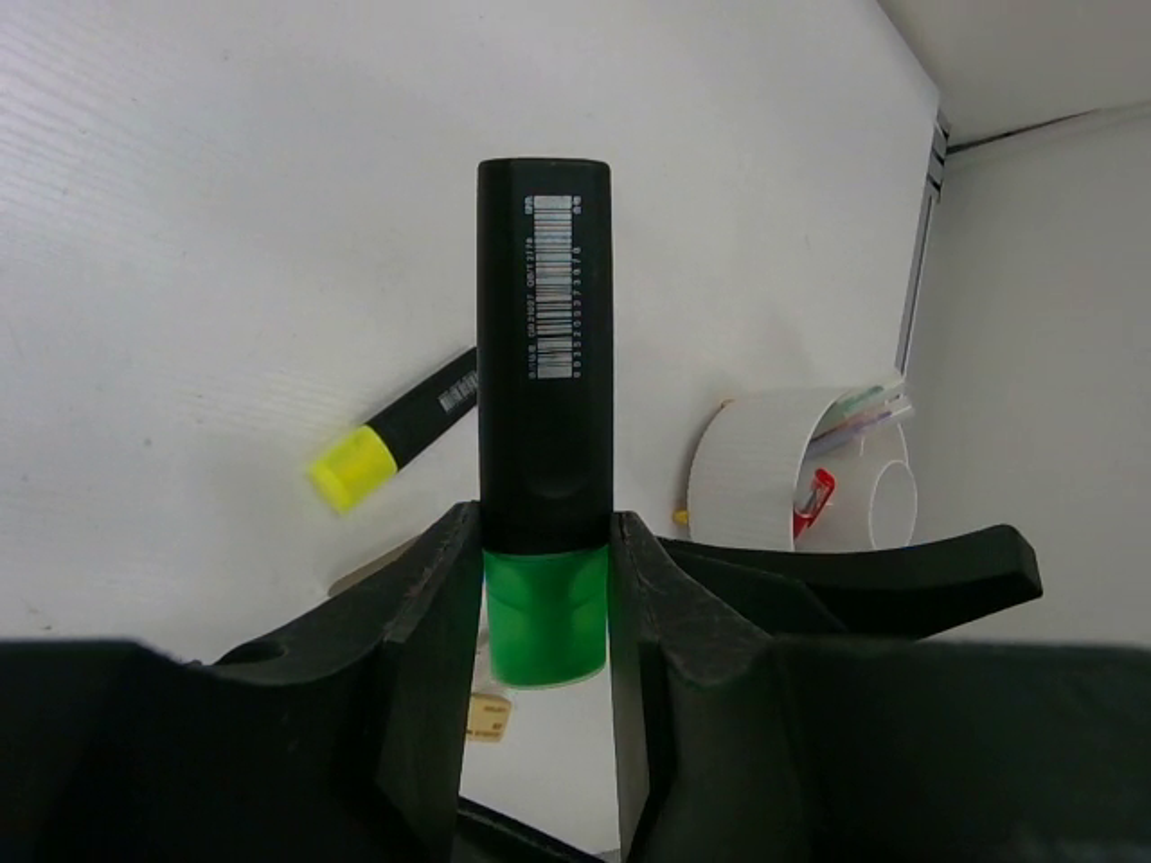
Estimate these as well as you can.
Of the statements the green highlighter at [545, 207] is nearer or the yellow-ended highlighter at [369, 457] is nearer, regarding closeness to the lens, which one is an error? the yellow-ended highlighter is nearer
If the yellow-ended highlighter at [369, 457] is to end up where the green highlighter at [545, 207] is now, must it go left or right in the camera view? right
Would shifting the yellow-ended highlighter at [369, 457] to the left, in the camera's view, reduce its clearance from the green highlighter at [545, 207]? no
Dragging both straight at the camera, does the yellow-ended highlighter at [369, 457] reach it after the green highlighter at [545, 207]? yes
